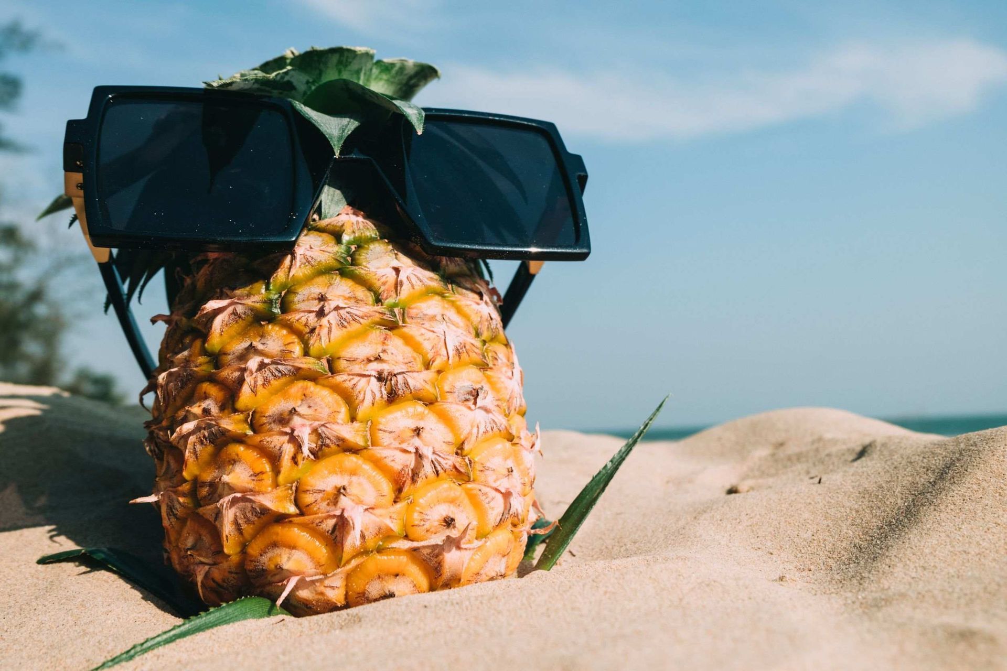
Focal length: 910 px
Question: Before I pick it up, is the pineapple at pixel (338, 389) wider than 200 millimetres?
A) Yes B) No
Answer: B

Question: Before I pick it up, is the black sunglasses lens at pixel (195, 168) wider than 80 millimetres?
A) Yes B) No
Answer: B

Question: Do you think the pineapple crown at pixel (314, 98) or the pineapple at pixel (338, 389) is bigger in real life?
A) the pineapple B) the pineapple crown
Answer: A

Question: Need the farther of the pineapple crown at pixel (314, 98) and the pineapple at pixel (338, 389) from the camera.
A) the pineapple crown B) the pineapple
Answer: A

